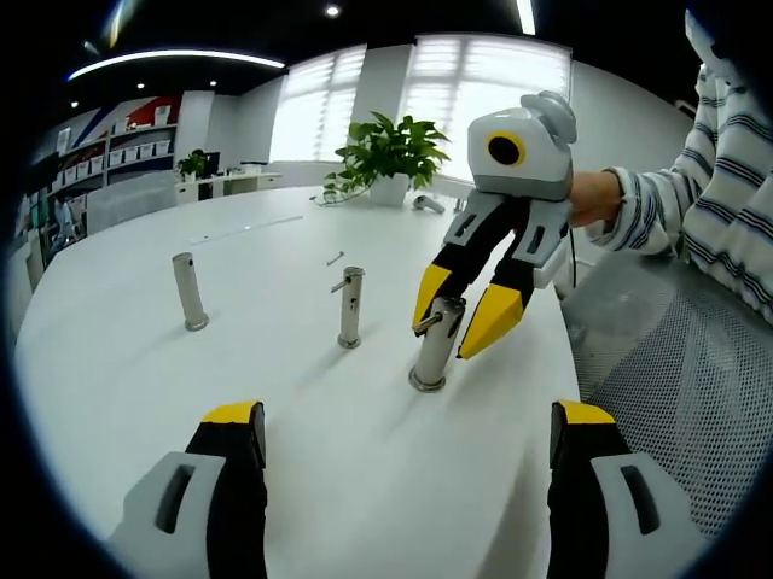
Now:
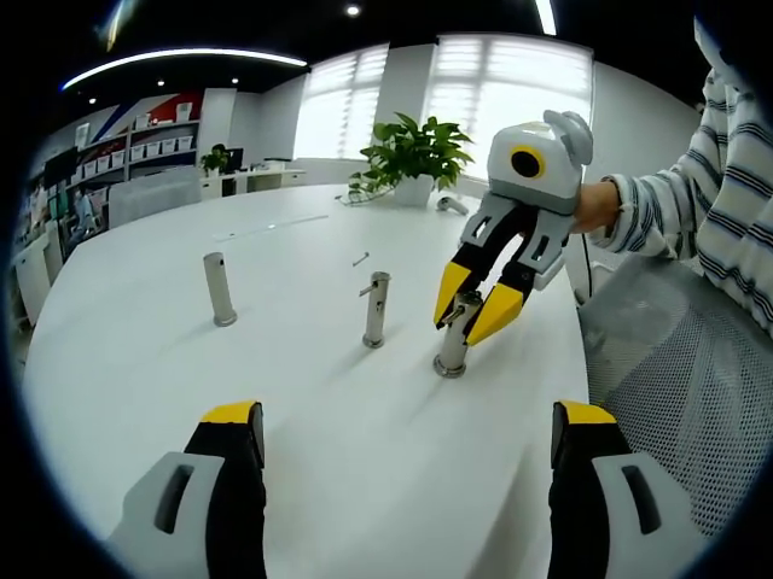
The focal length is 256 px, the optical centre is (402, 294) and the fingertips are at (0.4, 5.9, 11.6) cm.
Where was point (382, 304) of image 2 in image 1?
[356, 301]
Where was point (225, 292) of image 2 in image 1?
[195, 294]
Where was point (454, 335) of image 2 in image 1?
[432, 346]
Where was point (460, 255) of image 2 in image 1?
[442, 256]
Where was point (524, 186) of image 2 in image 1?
[507, 175]
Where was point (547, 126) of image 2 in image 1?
[524, 109]
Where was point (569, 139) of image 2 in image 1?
[548, 119]
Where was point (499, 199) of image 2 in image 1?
[485, 196]
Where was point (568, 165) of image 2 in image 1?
[551, 146]
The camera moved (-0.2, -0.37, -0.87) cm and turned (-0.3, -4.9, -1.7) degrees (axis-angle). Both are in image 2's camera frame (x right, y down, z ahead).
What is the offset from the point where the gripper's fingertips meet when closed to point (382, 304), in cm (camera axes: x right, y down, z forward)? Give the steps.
Same point in image 1: (356, 301)
Lens distortion: small
Without the rotation = (356, 301) rotated by (0.3, 4.9, 1.7) degrees = (378, 299)
Shift in y = 299 - 304 = -5 px, too small to triangulate
Depth by eye ~ 19.1 cm
Right of the camera = (x - centre x) * depth / focal length = (382 - 402) * 19.1 / 256 = -1.5 cm
Down from the camera = (y - centre y) * depth / focal length = (304 - 294) * 19.1 / 256 = 0.7 cm
Offset = (right, down, depth) - fingertips = (-1.5, 0.7, 19.1) - (0.4, 5.9, 11.6) = (-1.9, -5.2, 7.5) cm
Would the fingertips close on that exact spot? no
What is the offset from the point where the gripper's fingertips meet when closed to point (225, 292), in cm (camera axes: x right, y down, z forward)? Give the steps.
Same point in image 1: (195, 294)
Lens distortion: too large to triangulate
Depth by eye ~ 18.4 cm
Right of the camera ~ -15.5 cm
Down from the camera ~ -0.2 cm
Offset = (right, down, depth) - fingertips = (-15.5, -0.2, 18.4) - (0.4, 5.9, 11.6) = (-15.9, -6.1, 6.8) cm
Would the fingertips close on that exact spot? no
